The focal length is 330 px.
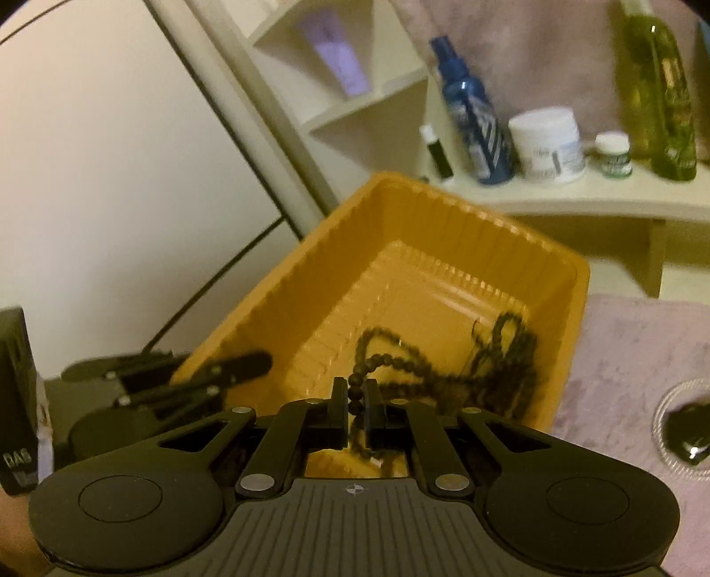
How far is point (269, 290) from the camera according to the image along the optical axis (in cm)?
22.3

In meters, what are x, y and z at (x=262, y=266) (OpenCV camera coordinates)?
(-0.160, -0.066, 0.561)

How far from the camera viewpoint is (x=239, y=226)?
52.2cm

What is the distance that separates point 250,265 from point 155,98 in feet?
1.11

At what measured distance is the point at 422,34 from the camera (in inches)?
9.60

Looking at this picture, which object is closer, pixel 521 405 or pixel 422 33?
pixel 521 405

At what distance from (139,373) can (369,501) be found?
0.17 metres

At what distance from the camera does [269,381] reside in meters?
0.24

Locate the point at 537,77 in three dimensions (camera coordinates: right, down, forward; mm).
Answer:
(167, -207, 212)

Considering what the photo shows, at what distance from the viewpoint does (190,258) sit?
1.553 feet

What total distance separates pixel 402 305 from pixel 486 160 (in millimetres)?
159

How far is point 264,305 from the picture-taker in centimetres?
22.3

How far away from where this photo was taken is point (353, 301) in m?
0.29

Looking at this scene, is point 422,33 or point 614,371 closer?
point 614,371

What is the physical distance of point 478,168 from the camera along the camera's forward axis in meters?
0.28

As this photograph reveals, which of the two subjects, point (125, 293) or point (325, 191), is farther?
point (325, 191)

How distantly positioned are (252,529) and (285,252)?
1.871ft

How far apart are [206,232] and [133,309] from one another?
17.0cm

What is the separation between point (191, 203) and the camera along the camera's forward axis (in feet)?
1.51

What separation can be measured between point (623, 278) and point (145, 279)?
2.007 ft

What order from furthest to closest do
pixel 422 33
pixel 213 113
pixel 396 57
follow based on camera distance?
pixel 213 113 > pixel 396 57 > pixel 422 33

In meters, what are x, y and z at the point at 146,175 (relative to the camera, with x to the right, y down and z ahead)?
(-0.316, -0.196, 0.404)

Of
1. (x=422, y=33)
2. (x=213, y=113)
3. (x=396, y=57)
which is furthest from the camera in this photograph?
(x=213, y=113)
